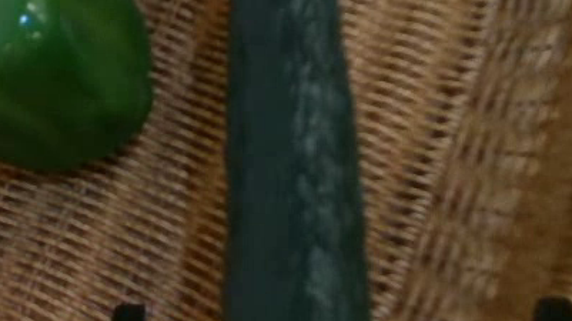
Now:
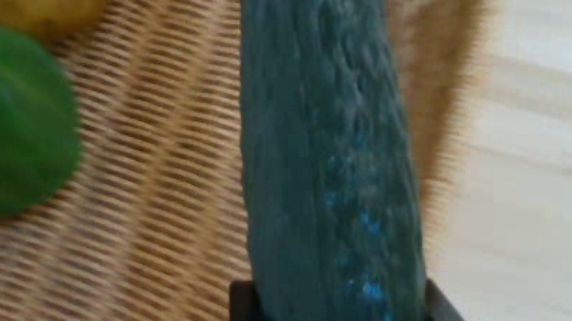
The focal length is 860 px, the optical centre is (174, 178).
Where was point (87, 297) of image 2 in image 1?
[151, 275]
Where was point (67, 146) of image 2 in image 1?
[136, 92]
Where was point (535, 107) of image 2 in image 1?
out of view
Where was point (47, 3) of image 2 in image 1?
out of view
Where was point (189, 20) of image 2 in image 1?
out of view
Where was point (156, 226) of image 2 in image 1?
hidden
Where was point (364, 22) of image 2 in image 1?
moved
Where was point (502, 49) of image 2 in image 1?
out of view
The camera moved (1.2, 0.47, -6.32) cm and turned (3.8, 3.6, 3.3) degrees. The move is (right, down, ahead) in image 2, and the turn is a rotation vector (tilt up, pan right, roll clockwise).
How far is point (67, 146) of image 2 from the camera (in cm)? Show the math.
Same point in image 1: (136, 92)
Lens distortion: small
With the camera's turn undone = (136, 92) rotated by (-3.8, -3.6, -3.3) degrees = (79, 153)
Parallax in x = 79 - 67 = 12 px
Pixels from centre = 79 - 174 = -95 px
Depth = (focal length * move right - pixels from centre * move ahead) / parallax = (860 * 1.2 - (-95) * (-6.32)) / 12 = (1032 - 600.4) / 12 = 431.6 / 12 = 36.0 cm
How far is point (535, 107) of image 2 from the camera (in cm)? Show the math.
Same point in image 1: out of view, so can't triangulate
Depth ≈ 39.4 cm
